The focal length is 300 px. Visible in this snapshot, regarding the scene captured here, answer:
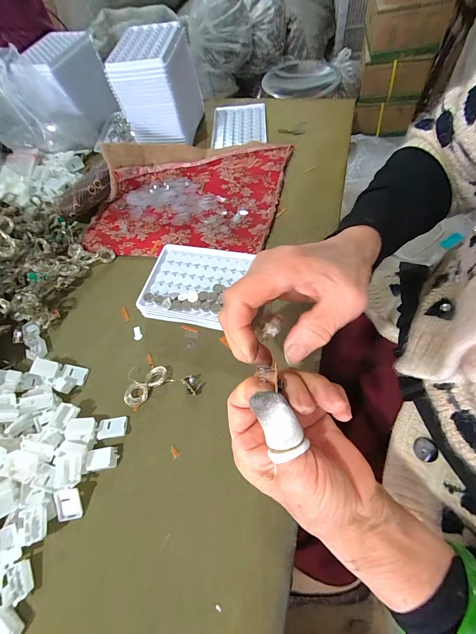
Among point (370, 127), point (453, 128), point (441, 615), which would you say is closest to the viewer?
point (441, 615)

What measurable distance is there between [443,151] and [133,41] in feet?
1.520

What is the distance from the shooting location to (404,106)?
148.6 cm

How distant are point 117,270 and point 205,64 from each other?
1455 millimetres

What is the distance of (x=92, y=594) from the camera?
0.241 m

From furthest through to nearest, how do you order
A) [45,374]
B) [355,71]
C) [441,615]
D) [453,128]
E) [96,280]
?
1. [355,71]
2. [96,280]
3. [45,374]
4. [453,128]
5. [441,615]

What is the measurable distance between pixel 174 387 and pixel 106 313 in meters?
0.139

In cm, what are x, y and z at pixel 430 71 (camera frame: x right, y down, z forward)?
(95.9, -122.4, 147.7)

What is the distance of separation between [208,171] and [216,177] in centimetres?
2.2

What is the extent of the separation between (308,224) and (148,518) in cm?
38.3

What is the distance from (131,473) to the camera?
280 millimetres

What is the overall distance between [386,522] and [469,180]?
0.994 feet

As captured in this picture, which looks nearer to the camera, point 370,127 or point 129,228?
point 129,228

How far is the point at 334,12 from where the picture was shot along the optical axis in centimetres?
196.5

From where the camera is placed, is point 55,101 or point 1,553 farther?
point 55,101

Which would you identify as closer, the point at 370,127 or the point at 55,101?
the point at 55,101

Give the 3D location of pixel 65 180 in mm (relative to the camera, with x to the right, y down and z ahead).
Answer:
(-294, -232, 503)

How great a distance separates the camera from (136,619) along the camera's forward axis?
229 mm

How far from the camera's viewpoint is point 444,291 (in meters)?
0.255

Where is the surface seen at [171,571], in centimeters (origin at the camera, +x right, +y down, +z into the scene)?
(-5.4, 20.6, 24.1)

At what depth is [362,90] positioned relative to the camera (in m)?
1.462

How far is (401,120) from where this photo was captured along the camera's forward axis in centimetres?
154.6

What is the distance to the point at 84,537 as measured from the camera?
0.261 meters
